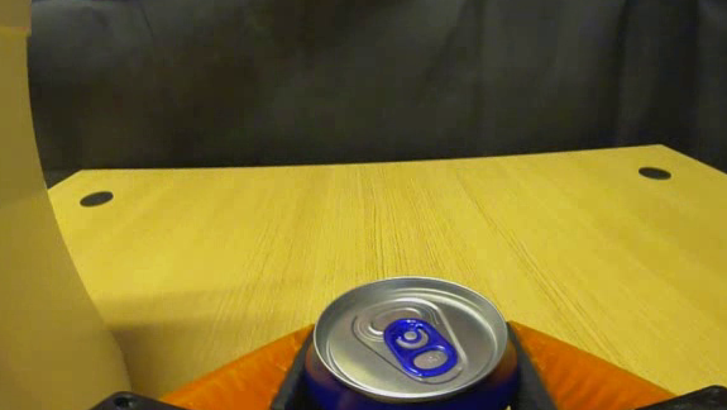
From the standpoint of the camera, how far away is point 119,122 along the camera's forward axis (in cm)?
57.5

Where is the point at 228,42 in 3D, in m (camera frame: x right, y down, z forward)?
(-0.210, -0.262, 0.525)

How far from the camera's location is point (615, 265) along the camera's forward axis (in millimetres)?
314

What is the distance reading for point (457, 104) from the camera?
0.613 meters

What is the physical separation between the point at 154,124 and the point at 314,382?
61.0 cm

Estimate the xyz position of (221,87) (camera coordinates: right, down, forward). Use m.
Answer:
(-0.223, -0.194, 0.564)

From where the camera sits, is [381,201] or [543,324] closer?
[543,324]

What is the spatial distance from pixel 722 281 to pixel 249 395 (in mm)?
383

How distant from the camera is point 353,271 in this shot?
0.352 metres

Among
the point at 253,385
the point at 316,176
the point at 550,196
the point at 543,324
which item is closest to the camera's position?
the point at 253,385

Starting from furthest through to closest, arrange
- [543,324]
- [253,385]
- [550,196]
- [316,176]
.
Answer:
[316,176] > [550,196] > [543,324] > [253,385]

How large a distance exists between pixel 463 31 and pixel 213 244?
1.606 feet

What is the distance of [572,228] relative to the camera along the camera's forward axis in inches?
15.19

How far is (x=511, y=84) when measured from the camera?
59.2cm

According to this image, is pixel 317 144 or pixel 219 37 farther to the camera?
pixel 317 144

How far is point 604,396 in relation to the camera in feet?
0.269

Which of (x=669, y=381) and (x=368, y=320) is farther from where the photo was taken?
(x=669, y=381)

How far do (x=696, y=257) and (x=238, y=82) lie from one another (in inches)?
25.46

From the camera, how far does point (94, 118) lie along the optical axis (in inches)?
22.15

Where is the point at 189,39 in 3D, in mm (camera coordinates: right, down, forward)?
(-272, -265, 513)

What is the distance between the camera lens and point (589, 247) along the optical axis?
0.347m

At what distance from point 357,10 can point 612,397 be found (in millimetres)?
588

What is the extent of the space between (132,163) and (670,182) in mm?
874
